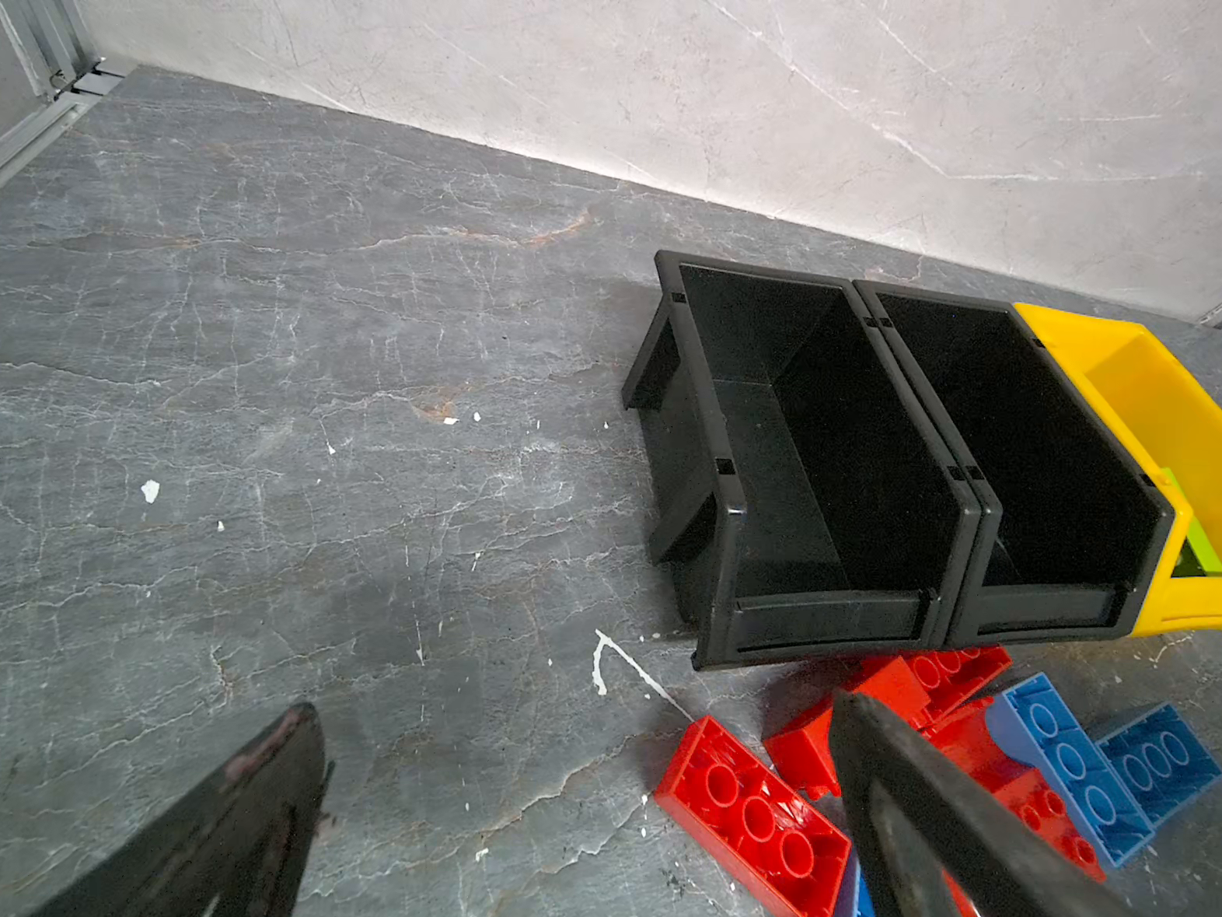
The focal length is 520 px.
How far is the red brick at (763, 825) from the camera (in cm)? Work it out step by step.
Actual span ≈ 3.7 cm
Edges: (724, 867), (794, 792)
Apparent span = sqrt((794 - 724)^2 + (867 - 792)^2) = 103 px
Distance = focal length * actual span / apparent span = 520 * 3.7 / 103 = 18.7 cm
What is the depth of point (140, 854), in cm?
6.2
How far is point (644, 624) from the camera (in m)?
0.243
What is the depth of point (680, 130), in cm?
46.3
